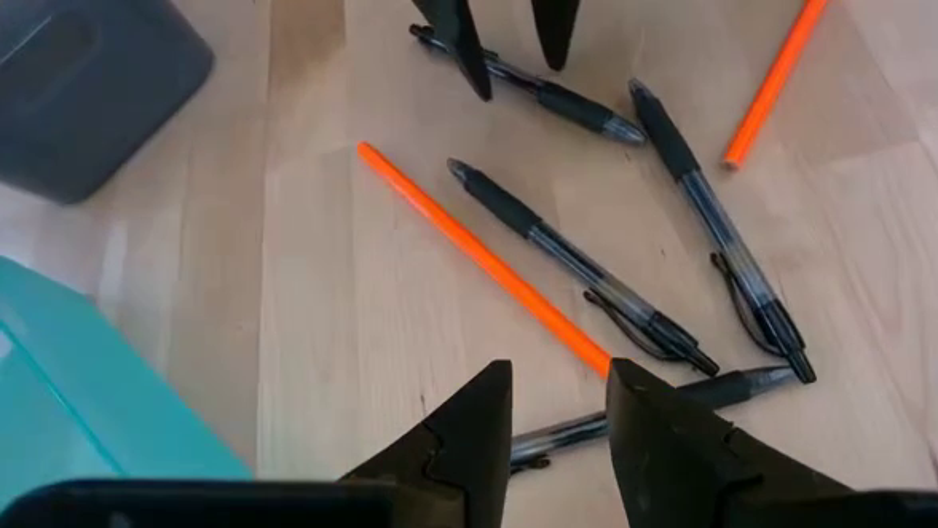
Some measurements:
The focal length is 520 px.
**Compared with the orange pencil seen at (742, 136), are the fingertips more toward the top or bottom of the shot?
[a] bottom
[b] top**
[a]

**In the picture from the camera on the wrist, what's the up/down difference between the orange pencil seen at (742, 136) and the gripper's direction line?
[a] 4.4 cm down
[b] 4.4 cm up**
[b]

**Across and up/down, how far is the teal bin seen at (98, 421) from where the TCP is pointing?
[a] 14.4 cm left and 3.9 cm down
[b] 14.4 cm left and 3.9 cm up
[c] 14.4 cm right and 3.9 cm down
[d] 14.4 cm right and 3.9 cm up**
[a]

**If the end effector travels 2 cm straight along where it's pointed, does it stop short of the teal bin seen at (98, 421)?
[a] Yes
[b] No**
[a]

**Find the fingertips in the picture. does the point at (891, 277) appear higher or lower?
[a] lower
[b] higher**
[b]

